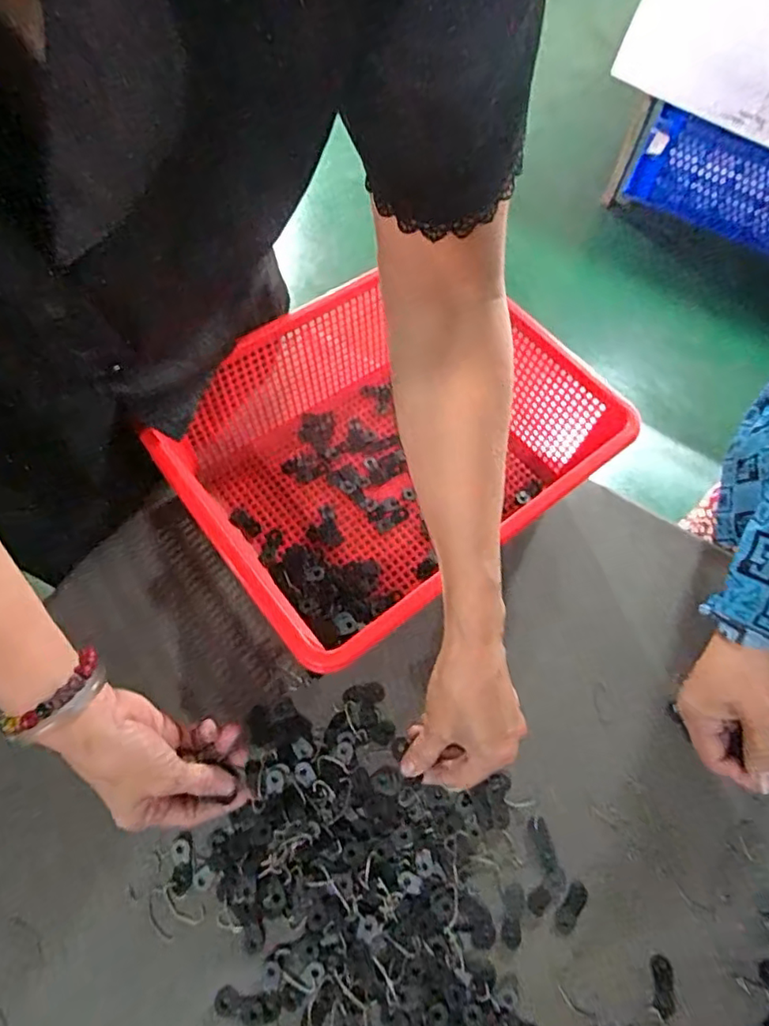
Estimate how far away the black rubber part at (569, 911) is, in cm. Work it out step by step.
Edges: (582, 883), (558, 932)
Real size: about 4.4 cm
Size in pixels = sqrt((582 - 558)^2 + (932 - 883)^2) = 55 px
Focal length: about 570 px
Distance = focal length * real size / size in pixels = 570 * 4.4 / 55 = 45.6 cm
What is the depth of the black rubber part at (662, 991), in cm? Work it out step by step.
Edges: (661, 954), (664, 1021)
Real size: about 5.2 cm
Size in pixels = sqrt((664 - 661)^2 + (1021 - 954)^2) = 67 px
Distance = focal length * real size / size in pixels = 570 * 5.2 / 67 = 44.2 cm
